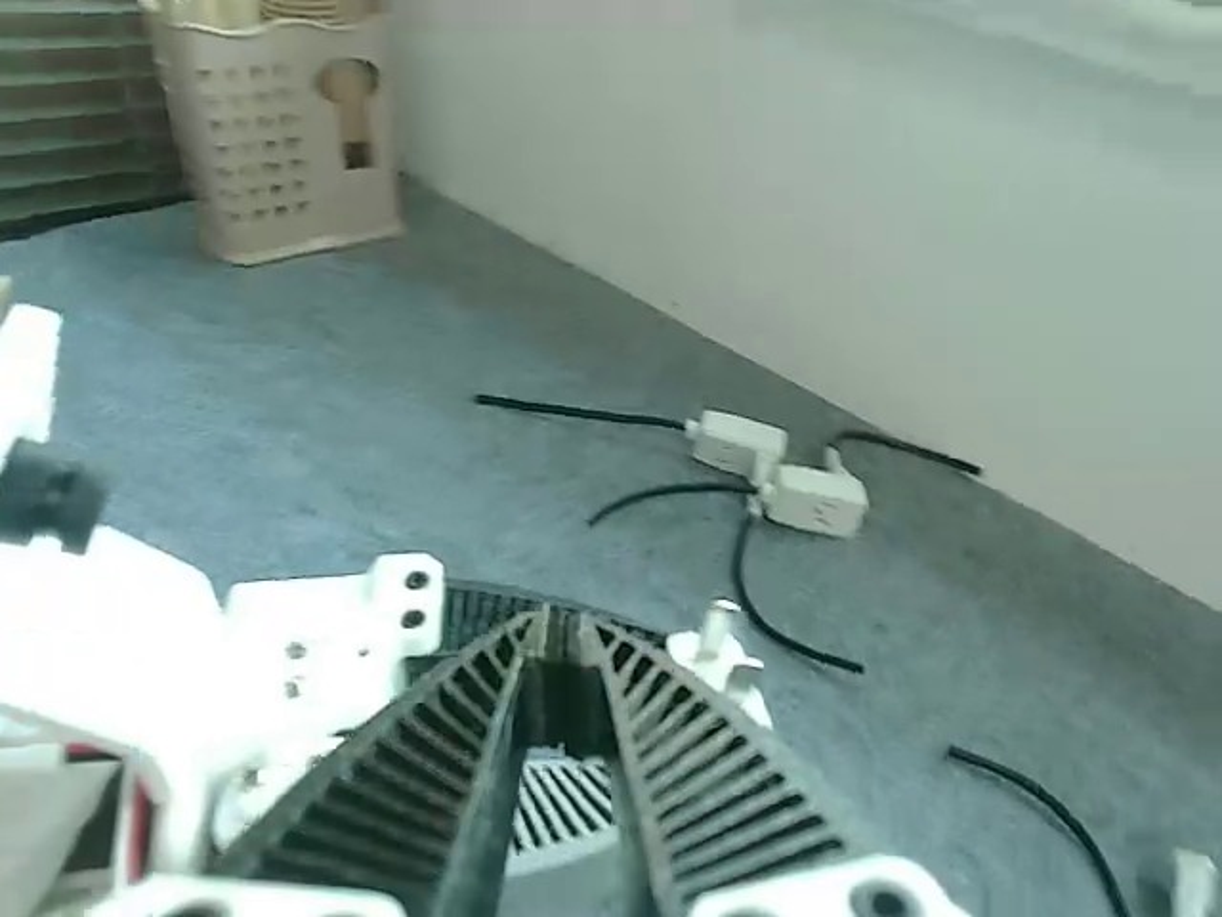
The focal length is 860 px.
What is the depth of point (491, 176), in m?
0.800
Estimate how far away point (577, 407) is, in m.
0.578
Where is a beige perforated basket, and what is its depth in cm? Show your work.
Pixel: (287, 134)
Opposite edges: (173, 134), (392, 119)
Apparent span = √((392 - 173)² + (134 - 119)²) = 220 px
Real span ≈ 16.1 cm
Distance = focal length · real span / apparent span = 860 · 16.1 / 220 = 62.9 cm
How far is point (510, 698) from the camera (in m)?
0.105
